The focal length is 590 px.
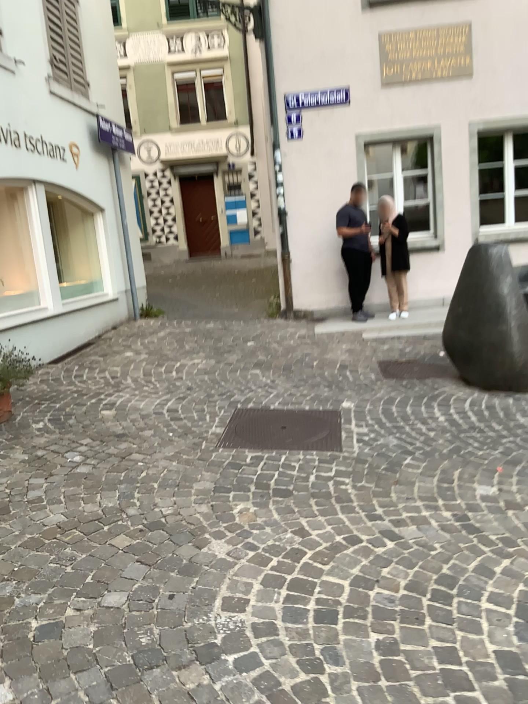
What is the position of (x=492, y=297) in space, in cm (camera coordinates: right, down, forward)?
(180, -42, 466)

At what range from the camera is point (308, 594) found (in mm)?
2330

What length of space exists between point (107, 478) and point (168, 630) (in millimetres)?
1384

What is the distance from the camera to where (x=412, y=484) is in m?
3.27

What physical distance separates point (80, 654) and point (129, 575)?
47 centimetres

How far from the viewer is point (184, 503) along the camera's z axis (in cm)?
307

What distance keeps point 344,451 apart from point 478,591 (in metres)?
1.44

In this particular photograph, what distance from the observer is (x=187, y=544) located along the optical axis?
2678 millimetres

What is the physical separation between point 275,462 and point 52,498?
1.28 metres

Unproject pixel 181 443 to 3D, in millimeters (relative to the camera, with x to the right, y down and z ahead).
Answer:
(-552, 613, 3887)

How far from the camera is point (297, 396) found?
476cm

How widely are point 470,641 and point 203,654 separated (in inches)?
37.3

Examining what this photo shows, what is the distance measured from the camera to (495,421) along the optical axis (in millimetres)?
4156

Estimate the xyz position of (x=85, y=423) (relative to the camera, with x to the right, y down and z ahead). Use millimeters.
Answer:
(-1294, 529, 4234)

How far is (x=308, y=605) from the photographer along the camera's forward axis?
7.41ft

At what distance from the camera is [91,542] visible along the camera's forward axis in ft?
8.82

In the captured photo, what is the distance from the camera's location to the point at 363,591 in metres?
2.34

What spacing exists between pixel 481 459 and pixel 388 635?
5.65 ft
